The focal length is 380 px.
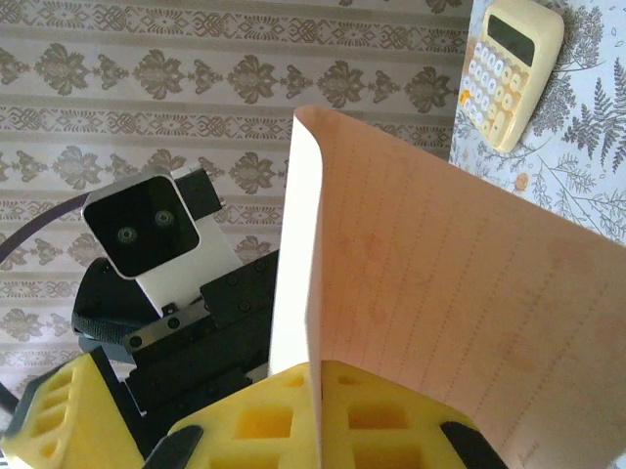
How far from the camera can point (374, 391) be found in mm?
74

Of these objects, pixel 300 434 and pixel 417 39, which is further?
pixel 417 39

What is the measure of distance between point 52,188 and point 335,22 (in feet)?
1.66

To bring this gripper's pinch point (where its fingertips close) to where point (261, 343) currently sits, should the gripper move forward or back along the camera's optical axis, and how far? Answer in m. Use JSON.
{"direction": "forward", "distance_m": 0.101}

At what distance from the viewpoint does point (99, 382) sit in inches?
6.08

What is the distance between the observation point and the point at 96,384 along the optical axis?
0.15 m

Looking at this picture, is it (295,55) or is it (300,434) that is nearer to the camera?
(300,434)

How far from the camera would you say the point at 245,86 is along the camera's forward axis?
22.52 inches

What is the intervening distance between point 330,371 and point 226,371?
0.405 ft

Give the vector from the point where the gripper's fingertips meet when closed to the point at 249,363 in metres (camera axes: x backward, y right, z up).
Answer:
(-0.101, -0.035, -0.030)

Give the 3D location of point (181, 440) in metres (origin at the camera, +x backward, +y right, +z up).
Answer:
(-0.059, -0.021, -0.032)

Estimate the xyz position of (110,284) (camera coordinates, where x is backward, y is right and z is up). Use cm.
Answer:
(-25.0, -13.5, -3.3)

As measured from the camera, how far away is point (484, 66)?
0.41m

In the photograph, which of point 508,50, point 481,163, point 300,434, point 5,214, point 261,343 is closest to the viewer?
point 300,434

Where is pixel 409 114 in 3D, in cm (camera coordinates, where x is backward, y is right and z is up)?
(-60.5, 14.8, 19.0)

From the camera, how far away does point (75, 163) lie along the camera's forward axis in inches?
23.12

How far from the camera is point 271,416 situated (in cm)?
7.2

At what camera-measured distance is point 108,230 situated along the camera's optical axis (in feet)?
0.56

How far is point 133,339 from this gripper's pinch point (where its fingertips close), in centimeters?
13.3

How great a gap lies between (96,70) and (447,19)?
1.710ft

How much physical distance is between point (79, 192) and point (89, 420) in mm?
570

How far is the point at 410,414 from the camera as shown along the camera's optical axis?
0.07 meters

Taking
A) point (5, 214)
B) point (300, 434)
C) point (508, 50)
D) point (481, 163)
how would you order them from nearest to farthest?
point (300, 434)
point (508, 50)
point (481, 163)
point (5, 214)

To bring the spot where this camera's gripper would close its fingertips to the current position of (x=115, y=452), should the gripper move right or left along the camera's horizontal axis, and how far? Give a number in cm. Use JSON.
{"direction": "left", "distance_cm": 7.6}

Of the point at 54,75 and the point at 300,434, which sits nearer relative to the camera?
the point at 300,434

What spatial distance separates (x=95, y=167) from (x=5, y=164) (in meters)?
0.13

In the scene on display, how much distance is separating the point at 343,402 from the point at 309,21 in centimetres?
58.9
